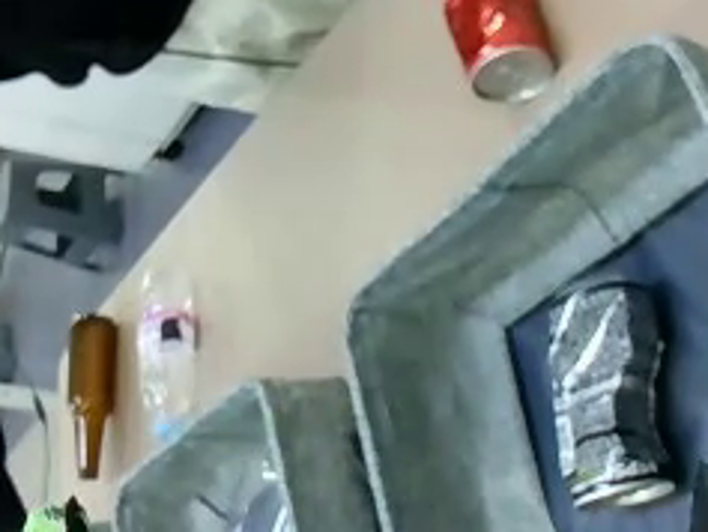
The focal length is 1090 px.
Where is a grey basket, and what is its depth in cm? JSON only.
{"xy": [294, 428], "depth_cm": 69.5}
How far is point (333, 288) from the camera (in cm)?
85.0
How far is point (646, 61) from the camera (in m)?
0.456
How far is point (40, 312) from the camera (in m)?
4.277
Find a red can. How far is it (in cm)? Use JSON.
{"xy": [494, 16], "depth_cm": 64.7}
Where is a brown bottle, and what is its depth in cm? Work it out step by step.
Pixel: (97, 336)
Edge pixels: (85, 479), (95, 315)
Size in pixels = sqrt((95 - 85)^2 + (479 - 315)^2) = 164 px
Physical size ≈ 19.1 cm
Distance from the camera = focal length * physical size / size in pixels = 1090 * 19.1 / 164 = 126.9 cm
